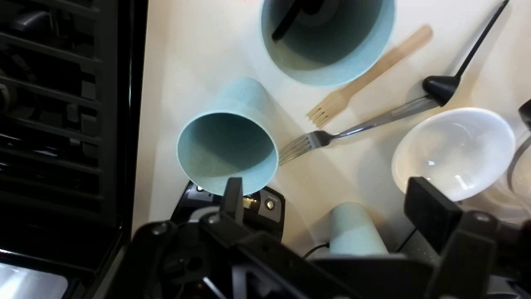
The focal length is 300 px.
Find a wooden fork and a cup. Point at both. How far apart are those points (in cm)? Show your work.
Wooden fork: at (332, 105), depth ~ 37.1 cm
Cup: at (332, 44), depth ~ 27.9 cm
Offset in the image plane ~ 4.6 cm
Depth offset = 37.1 - 27.9 = 9.2 cm
Straight-line distance = sqrt(offset in the image plane**2 + depth offset**2) = sqrt(4.6**2 + 9.2**2) = 10.3 cm
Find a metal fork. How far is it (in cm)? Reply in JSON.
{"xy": [316, 139], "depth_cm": 39.6}
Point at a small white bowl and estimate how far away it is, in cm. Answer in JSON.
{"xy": [454, 150], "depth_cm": 38.8}
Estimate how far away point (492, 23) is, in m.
0.307
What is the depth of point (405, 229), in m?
0.481
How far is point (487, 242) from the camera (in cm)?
9.3
